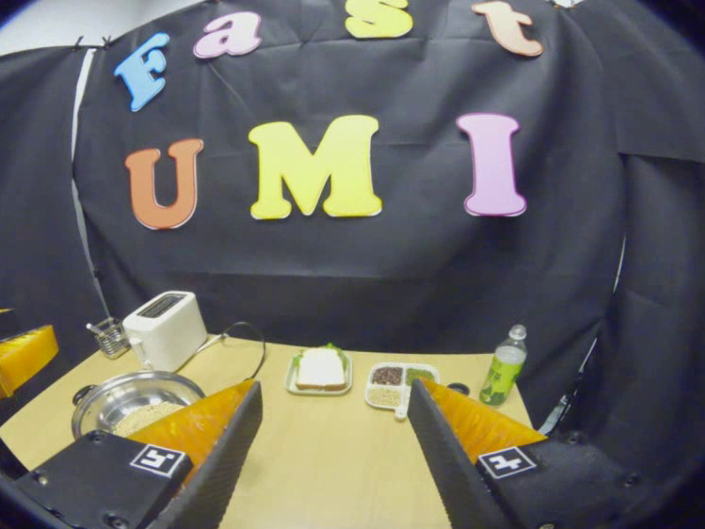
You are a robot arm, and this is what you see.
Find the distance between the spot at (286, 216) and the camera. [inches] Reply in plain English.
32.5 in, roughly.
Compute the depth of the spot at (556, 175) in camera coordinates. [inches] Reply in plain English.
26.3 in.
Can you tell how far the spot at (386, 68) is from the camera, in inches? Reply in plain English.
27.3 in from the camera.
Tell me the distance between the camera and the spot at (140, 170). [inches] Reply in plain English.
The depth is 31.5 in.
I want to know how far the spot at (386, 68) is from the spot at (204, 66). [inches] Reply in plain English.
It comes to 23.1 in.
